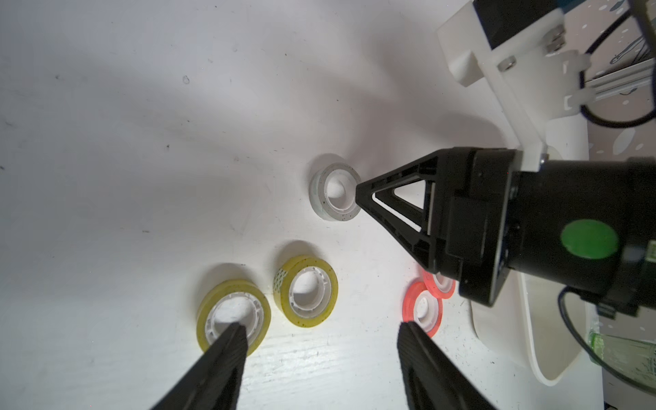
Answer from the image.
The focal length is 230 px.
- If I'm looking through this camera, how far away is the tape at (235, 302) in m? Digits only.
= 0.164
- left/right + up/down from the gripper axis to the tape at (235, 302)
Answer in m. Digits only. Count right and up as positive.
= [-0.063, -0.047]
